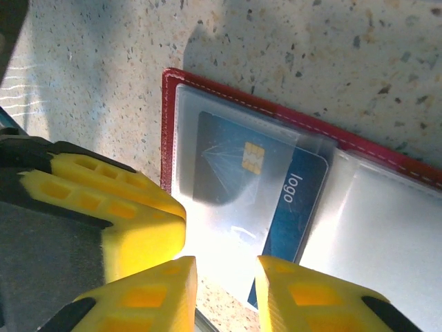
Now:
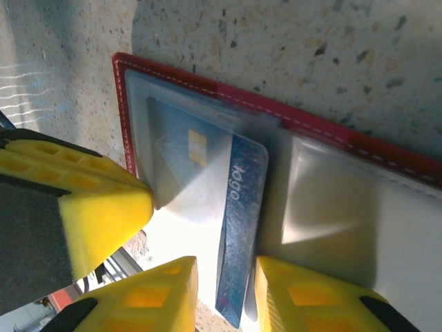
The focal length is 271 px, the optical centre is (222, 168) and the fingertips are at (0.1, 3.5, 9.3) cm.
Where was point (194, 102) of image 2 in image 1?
[255, 120]
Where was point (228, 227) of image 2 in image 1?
[276, 225]
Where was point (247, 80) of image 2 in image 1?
[308, 106]
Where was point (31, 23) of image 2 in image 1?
[60, 25]
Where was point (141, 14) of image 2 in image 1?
[201, 35]
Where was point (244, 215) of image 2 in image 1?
[295, 216]
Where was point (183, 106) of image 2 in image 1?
[242, 122]
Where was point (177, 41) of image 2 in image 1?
[237, 64]
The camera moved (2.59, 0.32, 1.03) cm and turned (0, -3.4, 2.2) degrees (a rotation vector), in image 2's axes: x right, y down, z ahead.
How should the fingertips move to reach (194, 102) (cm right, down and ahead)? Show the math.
Same point in image 1: (255, 120)
Lens distortion: small
With the camera's turn undone = (255, 120) rotated by (0, 3.4, -2.2) degrees = (270, 118)
Disparity in x = 270 - 194 = 76 px
Pixels from centre = 270 - 222 = 48 px
Depth = (focal length * move right - pixels from centre * move ahead) / disparity = (271 * 2.59 - 48 * 1.03) / 76 = (701.89 - 49.44) / 76 = 652.45 / 76 = 8.6 cm
Right of the camera = (x - centre x) * depth / focal length = (194 - 222) * 8.6 / 271 = -0.9 cm
Down from the camera = (y - centre y) * depth / focal length = (102 - 168) * 8.6 / 271 = -2.1 cm
Offset = (right, down, depth) - fingertips = (-0.9, -2.1, 8.6) - (0.1, 3.5, 9.3) = (-1.0, -5.6, -0.7) cm
Would the fingertips close on that exact spot? no
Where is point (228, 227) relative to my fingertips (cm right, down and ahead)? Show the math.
Same point in image 1: (276, 225)
Lens distortion: small
With the camera's turn undone = (276, 225) rotated by (0, 3.4, -2.2) degrees = (295, 223)
Disparity in x = 295 - 228 = 67 px
Pixels from centre = 295 - 222 = 73 px
Depth = (focal length * move right - pixels from centre * move ahead) / disparity = (271 * 2.59 - 73 * 1.03) / 67 = (701.89 - 75.19) / 67 = 626.7 / 67 = 9.4 cm
Right of the camera = (x - centre x) * depth / focal length = (228 - 222) * 9.4 / 271 = 0.2 cm
Down from the camera = (y - centre y) * depth / focal length = (227 - 168) * 9.4 / 271 = 2.0 cm
Offset = (right, down, depth) - fingertips = (0.2, 2.0, 9.4) - (0.1, 3.5, 9.3) = (0.1, -1.5, 0.1) cm
Would the fingertips close on that exact spot? maybe
